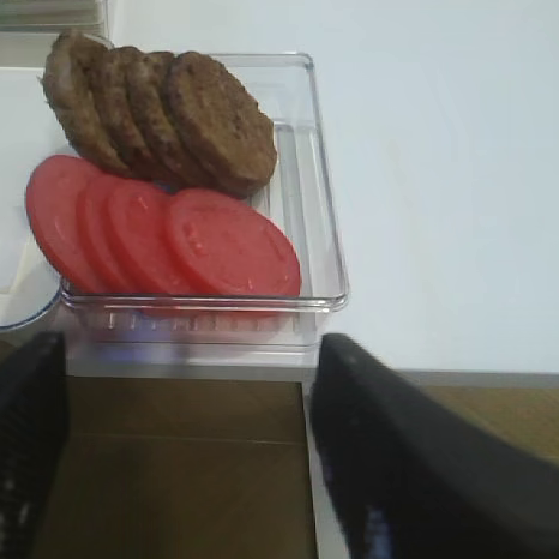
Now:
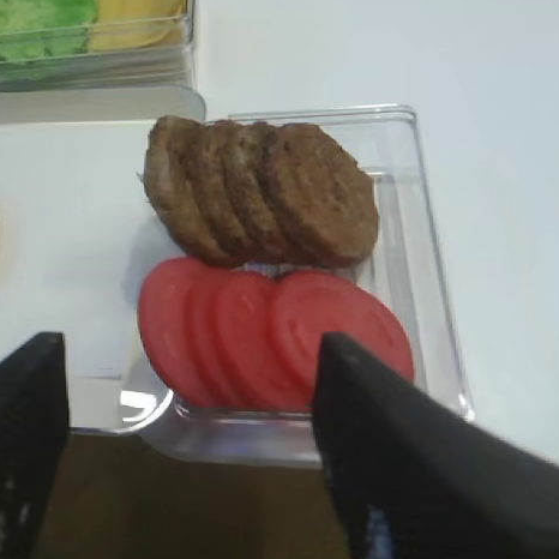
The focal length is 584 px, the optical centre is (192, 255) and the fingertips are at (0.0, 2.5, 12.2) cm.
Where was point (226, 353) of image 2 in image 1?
[117, 241]
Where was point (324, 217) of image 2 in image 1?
[223, 137]
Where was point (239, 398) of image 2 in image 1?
[128, 282]
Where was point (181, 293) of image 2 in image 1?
[74, 187]
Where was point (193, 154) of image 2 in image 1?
[97, 66]
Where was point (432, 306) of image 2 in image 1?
[321, 232]
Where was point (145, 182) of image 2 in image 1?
[45, 83]
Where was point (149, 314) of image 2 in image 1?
[38, 199]
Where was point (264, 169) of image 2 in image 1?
[166, 85]
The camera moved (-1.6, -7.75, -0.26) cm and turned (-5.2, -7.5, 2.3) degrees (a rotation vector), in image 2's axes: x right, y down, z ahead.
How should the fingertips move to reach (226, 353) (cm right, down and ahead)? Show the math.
Same point in image 1: (117, 241)
Lens distortion: small
Corrected for the turn = (117, 241) rotated by (5.2, 7.5, -2.3) degrees = (192, 189)
Parallax in y = 189 - 353 = -164 px
Pixels from centre = 189 - 255 = -66 px
Depth = (focal length × move down - pixels from centre × move ahead) / parallax = (584 × (-7.75) - (-66) × (-0.26)) / (-164) = (-4526 - 17.16) / (-164) = -4543.16 / (-164) = 27.7 cm
Right of the camera = (x - centre x) × depth / focal length = (226 - 192) × 27.7 / 584 = 1.6 cm
Down from the camera = (y - centre y) × depth / focal length = (353 - 255) × 27.7 / 584 = 4.6 cm
From the fingertips = (right, down, depth) - fingertips = (1.6, 4.6, 27.7) - (0.0, 2.5, 12.2) = (1.6, 2.1, 15.5) cm
Between the fingers? no
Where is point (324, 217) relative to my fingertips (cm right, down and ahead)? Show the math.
Same point in image 1: (223, 137)
Lens distortion: small
Corrected for the turn = (223, 137) rotated by (5.2, 7.5, -2.3) degrees = (296, 76)
Parallax in y = 76 - 217 = -141 px
Pixels from centre = 76 - 255 = -179 px
Depth = (focal length × move down - pixels from centre × move ahead) / parallax = (584 × (-7.75) - (-179) × (-0.26)) / (-141) = (-4526 - 46.54) / (-141) = -4572.54 / (-141) = 32.4 cm
Right of the camera = (x - centre x) × depth / focal length = (324 - 192) × 32.4 / 584 = 7.3 cm
Down from the camera = (y - centre y) × depth / focal length = (217 - 255) × 32.4 / 584 = -2.1 cm
From the fingertips = (right, down, depth) - fingertips = (7.3, -2.1, 32.4) - (0.0, 2.5, 12.2) = (7.3, -4.6, 20.2) cm
Between the fingers? no
